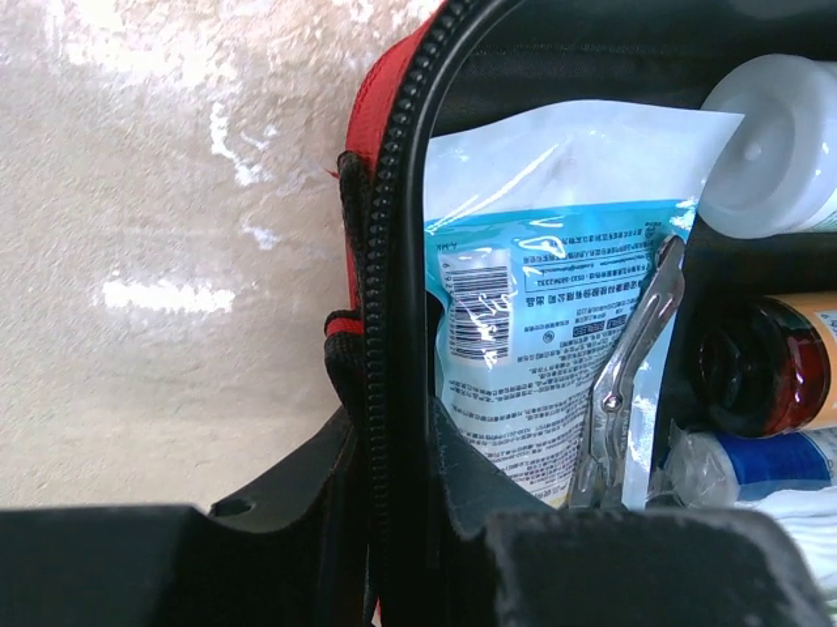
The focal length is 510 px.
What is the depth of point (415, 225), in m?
0.091
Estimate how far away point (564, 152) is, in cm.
13.0
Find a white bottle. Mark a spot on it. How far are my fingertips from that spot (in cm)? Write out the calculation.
Where the fingertips would meet: at (398, 402), depth ≈ 14.8 cm
White bottle: at (772, 183), depth ≈ 13.4 cm
Forward = object depth - fingertip depth = 13.4 - 14.8 = -1.4 cm
Right of the fingertips ≈ 10.0 cm
Down from the fingertips ≈ -6.0 cm
Total distance = √(forward² + right² + down²) = √((-1.4)² + 10.0² + (-6.0)²) = 11.7 cm
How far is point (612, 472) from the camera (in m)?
0.171
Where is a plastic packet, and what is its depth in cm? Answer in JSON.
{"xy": [553, 203], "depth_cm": 13.4}
